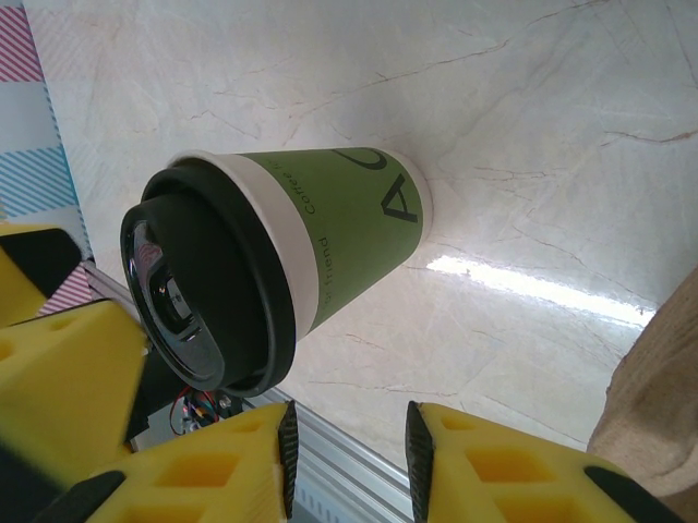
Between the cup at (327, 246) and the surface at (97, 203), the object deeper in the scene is the surface at (97, 203).
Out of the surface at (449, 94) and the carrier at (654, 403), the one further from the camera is the surface at (449, 94).
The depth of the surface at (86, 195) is 567 mm.
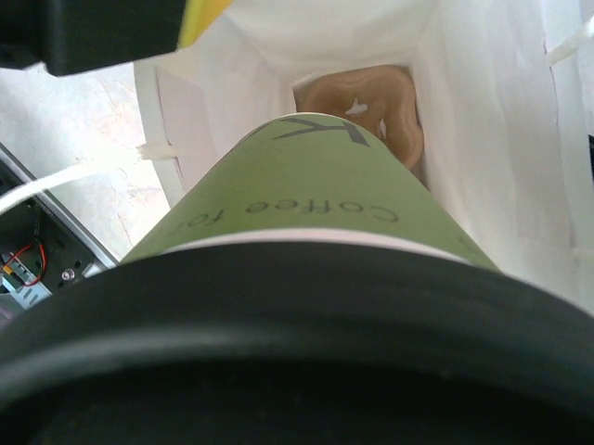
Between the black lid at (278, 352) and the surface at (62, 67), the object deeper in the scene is the surface at (62, 67).
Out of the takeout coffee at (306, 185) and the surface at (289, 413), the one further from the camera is the takeout coffee at (306, 185).
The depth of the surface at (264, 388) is 39 mm.
